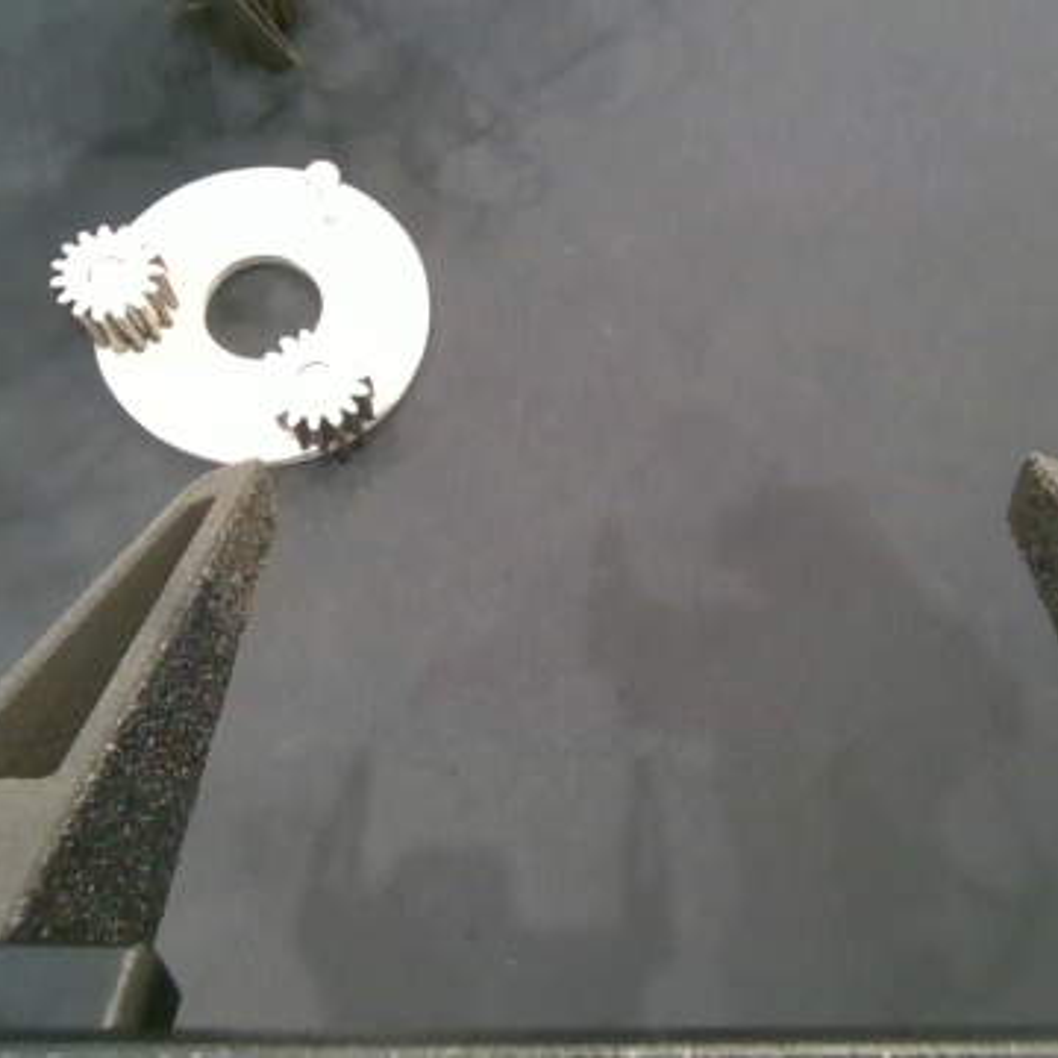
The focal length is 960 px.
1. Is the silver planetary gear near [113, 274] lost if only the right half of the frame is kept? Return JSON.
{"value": "yes"}
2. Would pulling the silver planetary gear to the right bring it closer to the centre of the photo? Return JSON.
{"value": "yes"}
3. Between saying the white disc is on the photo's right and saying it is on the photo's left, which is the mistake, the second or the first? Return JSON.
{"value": "the first"}
